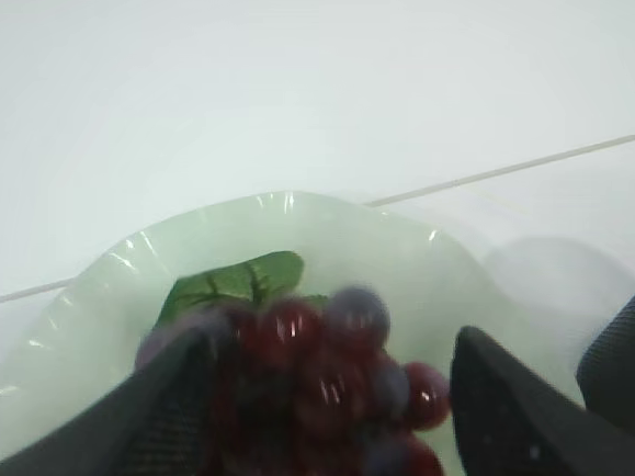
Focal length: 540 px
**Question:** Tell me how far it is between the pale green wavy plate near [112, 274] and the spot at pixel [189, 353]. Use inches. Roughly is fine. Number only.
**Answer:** 5

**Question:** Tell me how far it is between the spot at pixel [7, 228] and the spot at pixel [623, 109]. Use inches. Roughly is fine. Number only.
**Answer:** 15

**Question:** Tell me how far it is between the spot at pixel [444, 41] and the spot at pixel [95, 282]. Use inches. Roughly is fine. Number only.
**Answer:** 11

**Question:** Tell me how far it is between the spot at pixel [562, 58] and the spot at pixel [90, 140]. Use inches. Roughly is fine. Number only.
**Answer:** 12

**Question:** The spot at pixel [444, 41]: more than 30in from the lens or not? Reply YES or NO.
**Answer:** NO

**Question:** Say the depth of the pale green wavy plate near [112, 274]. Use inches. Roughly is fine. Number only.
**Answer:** 9

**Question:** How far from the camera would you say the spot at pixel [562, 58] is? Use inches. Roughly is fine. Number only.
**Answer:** 14

